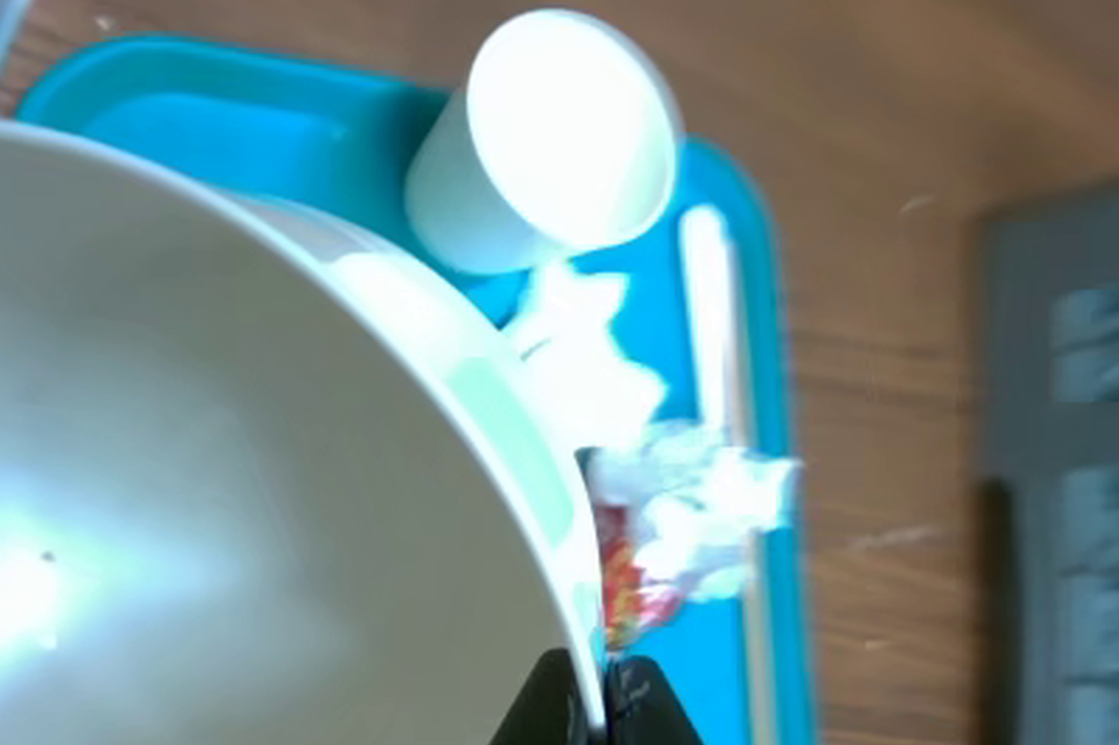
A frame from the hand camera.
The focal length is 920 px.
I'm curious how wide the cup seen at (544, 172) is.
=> roughly 7.4 cm
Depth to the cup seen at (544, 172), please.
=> roughly 31.3 cm
